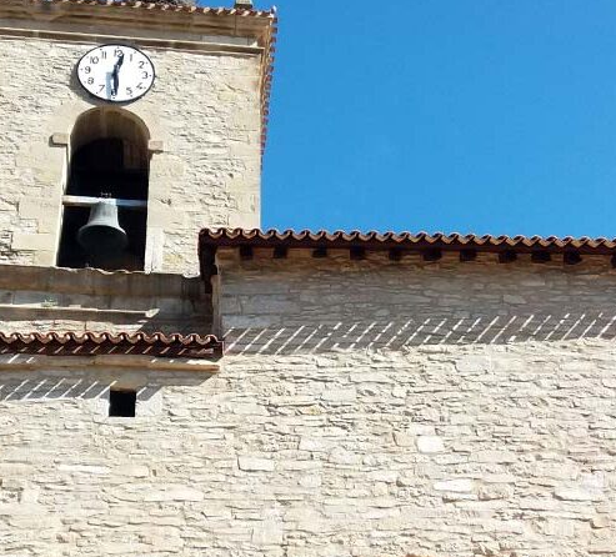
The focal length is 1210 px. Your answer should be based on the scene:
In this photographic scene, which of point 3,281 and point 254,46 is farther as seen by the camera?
point 254,46

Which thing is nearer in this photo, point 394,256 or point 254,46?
point 394,256

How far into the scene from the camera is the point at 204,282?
10777mm

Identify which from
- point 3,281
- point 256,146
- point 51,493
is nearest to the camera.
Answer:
point 51,493

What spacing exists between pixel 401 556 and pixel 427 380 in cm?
149

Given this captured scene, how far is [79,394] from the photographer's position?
30.0 ft

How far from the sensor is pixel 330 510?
878 centimetres

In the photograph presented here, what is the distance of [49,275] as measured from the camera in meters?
11.3

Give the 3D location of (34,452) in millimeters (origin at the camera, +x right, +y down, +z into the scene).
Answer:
(-1995, 1272, 8853)

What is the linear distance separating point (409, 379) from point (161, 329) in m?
2.65

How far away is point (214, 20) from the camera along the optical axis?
1421 cm

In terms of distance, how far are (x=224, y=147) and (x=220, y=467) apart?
5.21 metres

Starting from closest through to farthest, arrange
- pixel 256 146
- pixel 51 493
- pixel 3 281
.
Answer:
pixel 51 493, pixel 3 281, pixel 256 146

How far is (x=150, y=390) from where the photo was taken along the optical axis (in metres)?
9.23

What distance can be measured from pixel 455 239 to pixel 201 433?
260 centimetres

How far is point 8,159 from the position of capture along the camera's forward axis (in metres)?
12.8

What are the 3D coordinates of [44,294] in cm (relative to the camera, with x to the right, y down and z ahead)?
(-245, 15, 1128)

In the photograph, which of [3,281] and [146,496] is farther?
[3,281]

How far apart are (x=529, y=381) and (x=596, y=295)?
1.06 meters

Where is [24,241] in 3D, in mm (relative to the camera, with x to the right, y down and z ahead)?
(-2824, -367, 12103)

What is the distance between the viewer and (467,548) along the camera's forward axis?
28.5ft

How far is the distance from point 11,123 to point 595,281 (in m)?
6.60

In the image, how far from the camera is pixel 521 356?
964cm
